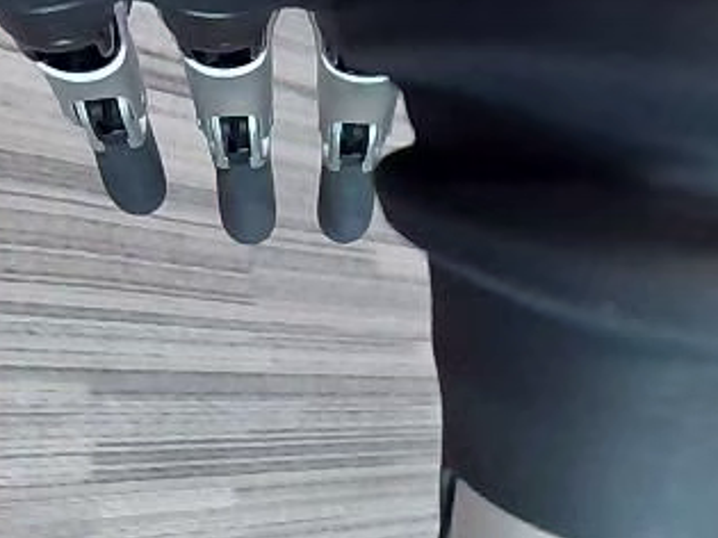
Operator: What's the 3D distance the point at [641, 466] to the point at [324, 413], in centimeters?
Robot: Roughly 60.7 cm.
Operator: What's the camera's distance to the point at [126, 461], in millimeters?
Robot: I'd say 556 mm.
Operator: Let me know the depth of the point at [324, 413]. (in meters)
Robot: 0.655 m.
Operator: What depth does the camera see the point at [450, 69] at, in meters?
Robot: About 0.066 m from the camera.
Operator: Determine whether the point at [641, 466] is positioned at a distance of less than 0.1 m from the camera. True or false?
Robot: true
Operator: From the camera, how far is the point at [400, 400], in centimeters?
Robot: Roughly 70.2 cm from the viewpoint.
